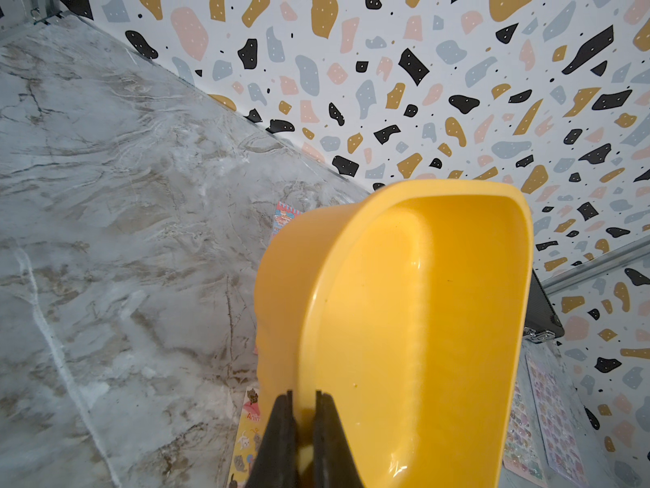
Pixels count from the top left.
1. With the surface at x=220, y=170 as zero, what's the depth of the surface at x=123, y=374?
-17.0 centimeters
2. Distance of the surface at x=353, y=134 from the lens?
52.1 centimeters
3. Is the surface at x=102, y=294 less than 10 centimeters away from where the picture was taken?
nope
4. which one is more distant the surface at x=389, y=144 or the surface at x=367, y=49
the surface at x=389, y=144
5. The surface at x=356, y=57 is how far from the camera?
43.4 centimeters
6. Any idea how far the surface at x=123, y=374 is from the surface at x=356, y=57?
48.1 centimeters
